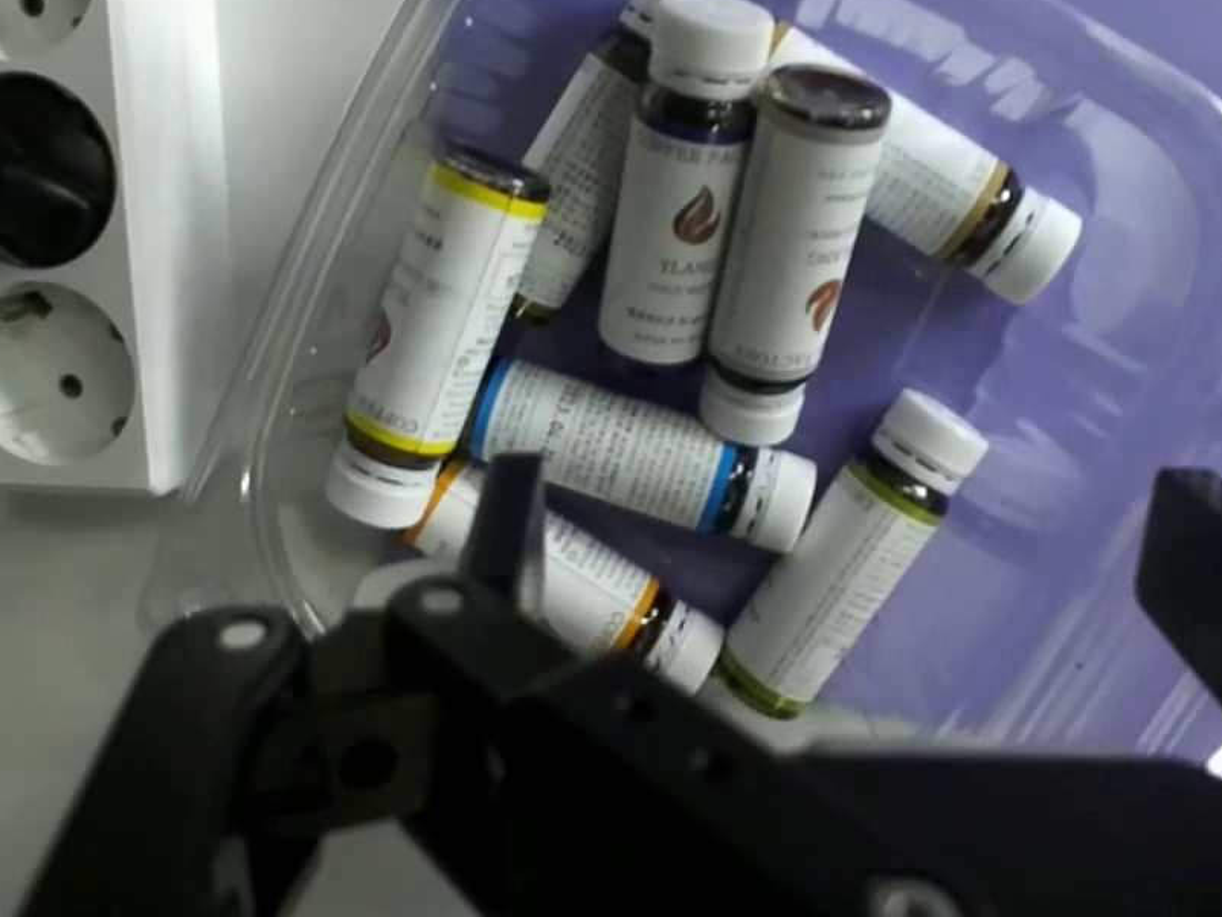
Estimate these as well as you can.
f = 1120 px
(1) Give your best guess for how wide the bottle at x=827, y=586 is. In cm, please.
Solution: The width across the bottle at x=827, y=586 works out to 2 centimeters.
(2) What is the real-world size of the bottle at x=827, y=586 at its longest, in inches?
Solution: End to end, the bottle at x=827, y=586 spans about 3 inches.
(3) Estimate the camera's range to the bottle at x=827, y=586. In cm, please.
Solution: The estimated depth of the bottle at x=827, y=586 from the camera is 24 centimeters.
